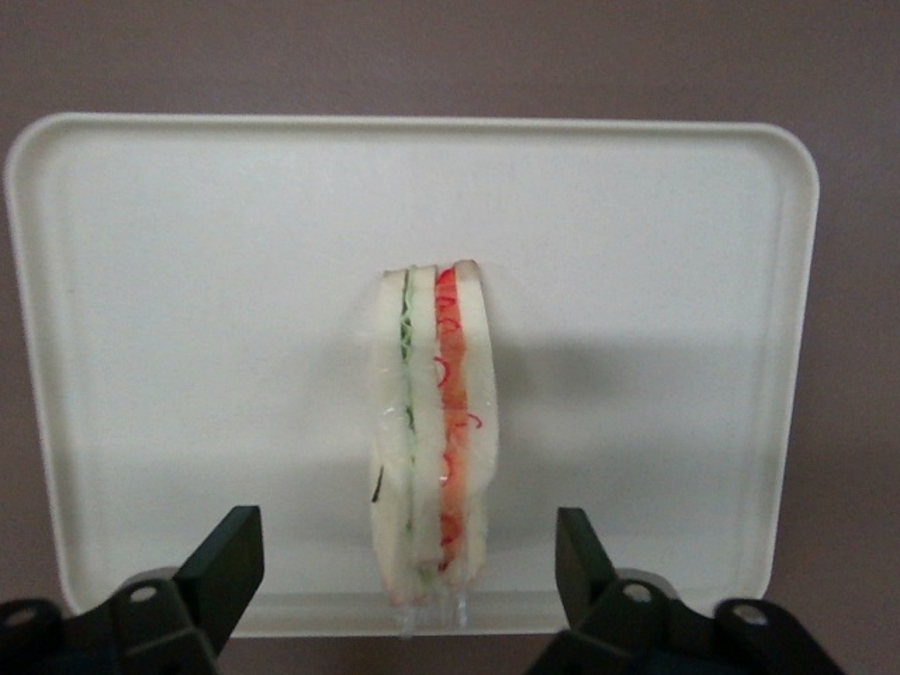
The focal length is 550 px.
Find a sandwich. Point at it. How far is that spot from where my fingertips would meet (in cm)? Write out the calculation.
Where the fingertips would meet: pixel (413, 519), depth ≈ 16.3 cm
Sandwich: pixel (429, 429), depth ≈ 20.4 cm
Ahead = object depth − fingertip depth = 20.4 − 16.3 = 4.1 cm
Right of the fingertips ≈ 0.3 cm
Down from the fingertips ≈ -2.1 cm
Total distance = √(ahead² + right² + down²) = √(4.1² + 0.3² + (-2.1)²) = 4.6 cm
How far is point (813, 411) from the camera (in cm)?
28.8
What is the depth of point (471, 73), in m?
0.253
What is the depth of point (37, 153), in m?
0.251
